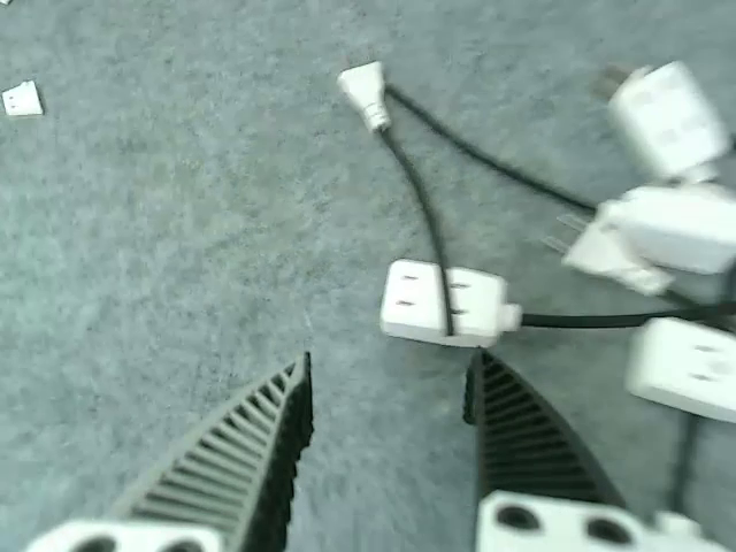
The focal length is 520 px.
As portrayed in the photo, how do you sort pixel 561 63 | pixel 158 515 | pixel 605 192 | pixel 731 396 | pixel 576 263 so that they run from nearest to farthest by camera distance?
pixel 158 515 → pixel 731 396 → pixel 576 263 → pixel 605 192 → pixel 561 63

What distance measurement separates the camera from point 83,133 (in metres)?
0.291

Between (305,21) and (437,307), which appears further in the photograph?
(305,21)

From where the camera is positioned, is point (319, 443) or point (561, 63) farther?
point (561, 63)

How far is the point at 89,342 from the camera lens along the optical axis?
0.240 meters

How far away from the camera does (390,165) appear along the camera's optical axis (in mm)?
274

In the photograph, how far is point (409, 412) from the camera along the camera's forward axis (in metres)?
0.224

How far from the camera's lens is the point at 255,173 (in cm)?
27.5

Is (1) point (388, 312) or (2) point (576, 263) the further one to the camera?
(2) point (576, 263)

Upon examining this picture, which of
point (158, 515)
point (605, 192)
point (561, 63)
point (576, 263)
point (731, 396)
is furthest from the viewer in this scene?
point (561, 63)

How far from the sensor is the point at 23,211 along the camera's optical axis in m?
0.271

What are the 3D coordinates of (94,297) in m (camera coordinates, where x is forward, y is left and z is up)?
(0.249, 0.129, -0.010)

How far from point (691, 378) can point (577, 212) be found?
3.67 inches

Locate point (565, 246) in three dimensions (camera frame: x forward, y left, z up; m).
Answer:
(0.252, -0.096, 0.014)

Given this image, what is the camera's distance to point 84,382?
9.17 inches

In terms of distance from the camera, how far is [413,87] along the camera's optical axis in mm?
295

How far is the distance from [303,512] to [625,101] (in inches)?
9.61

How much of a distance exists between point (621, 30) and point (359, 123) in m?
0.167

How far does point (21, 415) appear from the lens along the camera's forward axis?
0.747ft

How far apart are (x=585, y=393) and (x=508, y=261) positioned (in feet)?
0.223

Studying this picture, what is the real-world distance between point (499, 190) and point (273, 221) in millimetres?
116

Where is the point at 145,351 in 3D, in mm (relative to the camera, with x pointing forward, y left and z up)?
(237, 101, -34)

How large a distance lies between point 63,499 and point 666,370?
249mm
